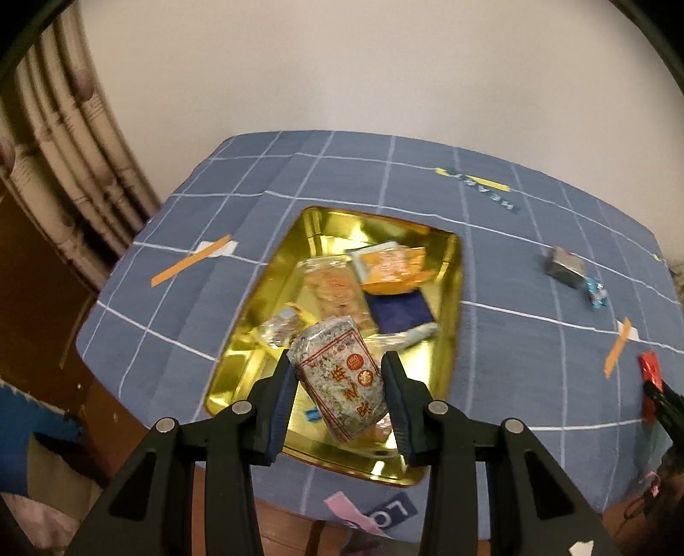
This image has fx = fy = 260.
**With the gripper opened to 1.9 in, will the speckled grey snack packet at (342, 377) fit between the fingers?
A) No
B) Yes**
B) Yes

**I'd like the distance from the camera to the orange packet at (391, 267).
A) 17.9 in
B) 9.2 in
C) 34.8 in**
B) 9.2 in

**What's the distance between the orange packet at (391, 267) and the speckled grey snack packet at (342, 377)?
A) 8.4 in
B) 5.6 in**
B) 5.6 in

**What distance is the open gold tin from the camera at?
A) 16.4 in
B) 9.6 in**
B) 9.6 in

